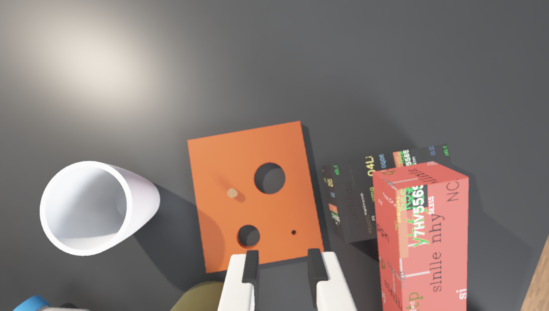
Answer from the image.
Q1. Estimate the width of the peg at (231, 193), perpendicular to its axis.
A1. ~0.4 inches.

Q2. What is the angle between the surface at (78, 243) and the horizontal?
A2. ~86°.

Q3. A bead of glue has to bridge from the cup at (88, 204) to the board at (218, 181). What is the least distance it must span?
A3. ~1.5 inches.

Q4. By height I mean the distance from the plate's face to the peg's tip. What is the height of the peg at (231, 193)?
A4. ~0.4 inches.

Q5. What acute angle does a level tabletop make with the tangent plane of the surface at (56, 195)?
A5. ~87°.

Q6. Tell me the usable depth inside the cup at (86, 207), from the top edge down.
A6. ~2.9 inches.

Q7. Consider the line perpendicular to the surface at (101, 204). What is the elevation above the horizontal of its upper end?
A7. ~12°.

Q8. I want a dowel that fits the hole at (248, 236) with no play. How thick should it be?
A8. ~1.0 inches.

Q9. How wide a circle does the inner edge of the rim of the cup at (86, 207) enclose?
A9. ~2.5 inches.

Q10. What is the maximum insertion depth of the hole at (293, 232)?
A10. ~0.3 inches.

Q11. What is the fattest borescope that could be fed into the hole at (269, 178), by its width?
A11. ~1.3 inches.

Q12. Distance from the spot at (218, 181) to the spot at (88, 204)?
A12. ~4.7 inches.

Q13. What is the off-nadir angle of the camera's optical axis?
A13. ~5°.

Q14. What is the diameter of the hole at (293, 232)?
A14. ~0.2 inches.

